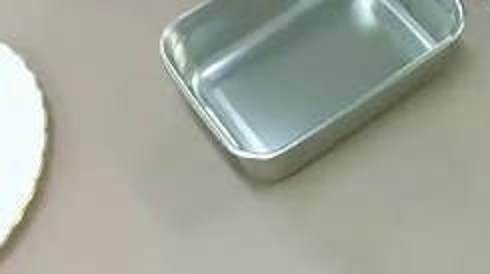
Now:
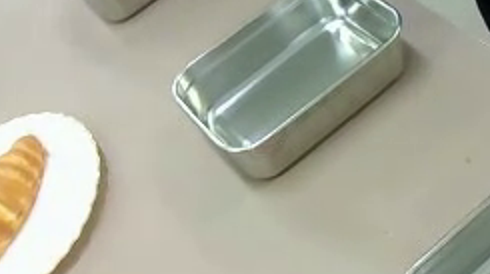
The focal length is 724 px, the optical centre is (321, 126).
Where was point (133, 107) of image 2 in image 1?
[90, 41]
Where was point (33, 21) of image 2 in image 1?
out of view
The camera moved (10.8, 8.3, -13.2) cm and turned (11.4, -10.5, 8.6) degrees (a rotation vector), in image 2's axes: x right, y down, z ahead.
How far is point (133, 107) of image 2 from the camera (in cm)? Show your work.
Match in image 1: (90, 41)
Lens distortion: too large to triangulate
Depth ≈ 69.2 cm
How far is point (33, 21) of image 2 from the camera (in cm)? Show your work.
Match in image 1: out of view, so can't triangulate
Depth ≈ 84.5 cm
